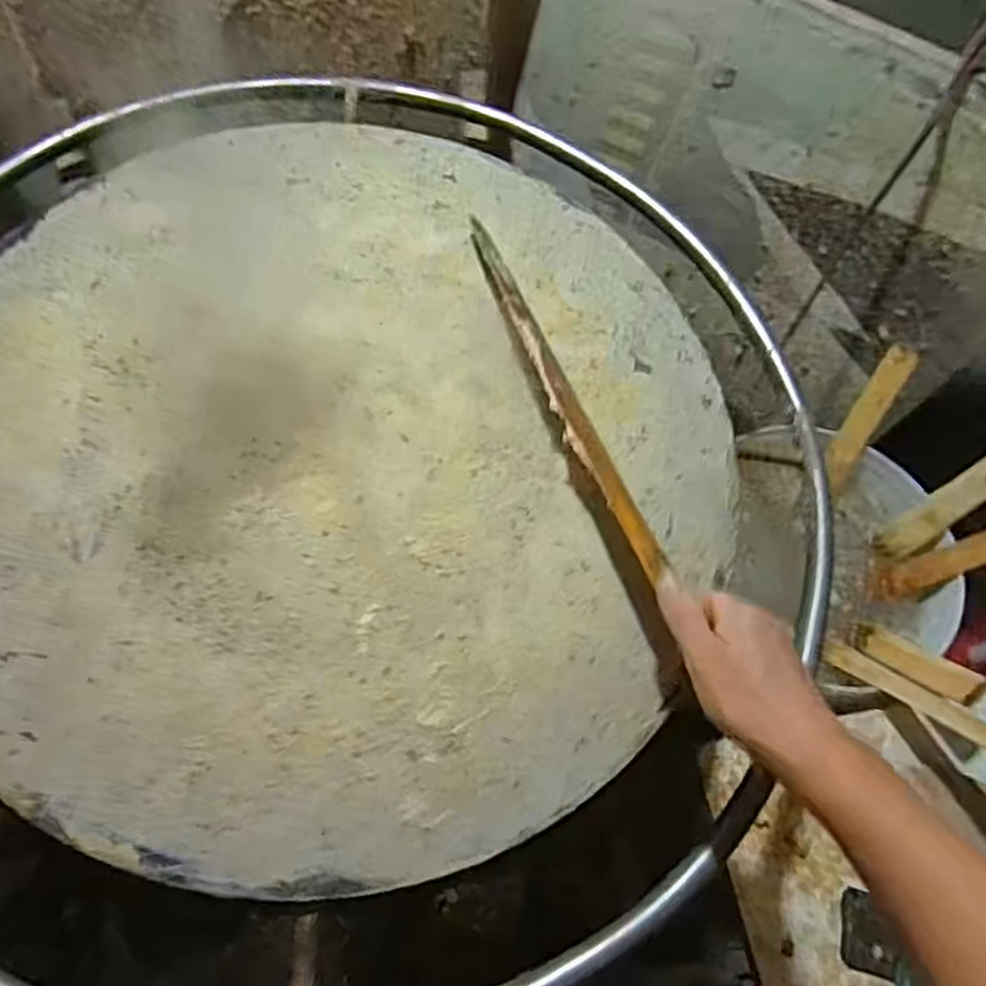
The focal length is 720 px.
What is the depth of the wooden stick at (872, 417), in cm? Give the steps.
Opposite edges: (912, 348), (829, 488)
Real size ~ 17.1 cm
Size in the image = sqrt((912 - 829)**2 + (488 - 348)**2) = 163 px
Distance from the camera = focal length * real size / size in the image = 720 * 17.1 / 163 = 75.5 cm
